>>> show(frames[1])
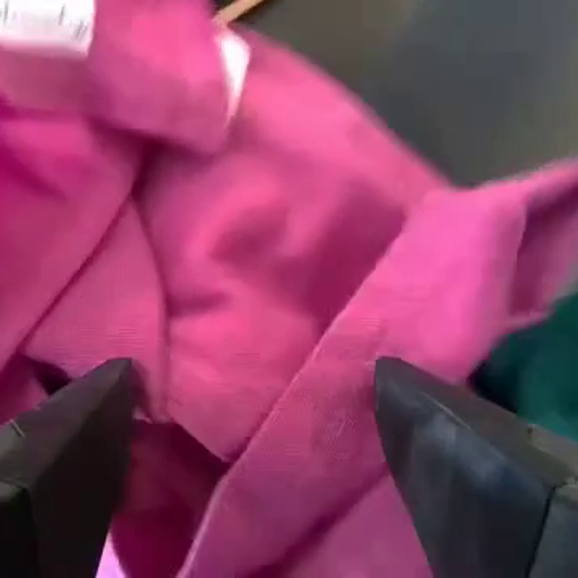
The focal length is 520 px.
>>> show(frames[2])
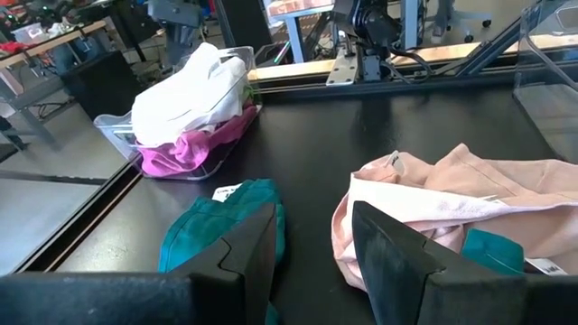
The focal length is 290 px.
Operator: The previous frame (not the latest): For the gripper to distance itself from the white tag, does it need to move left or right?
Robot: right
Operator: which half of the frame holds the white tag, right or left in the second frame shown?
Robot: right
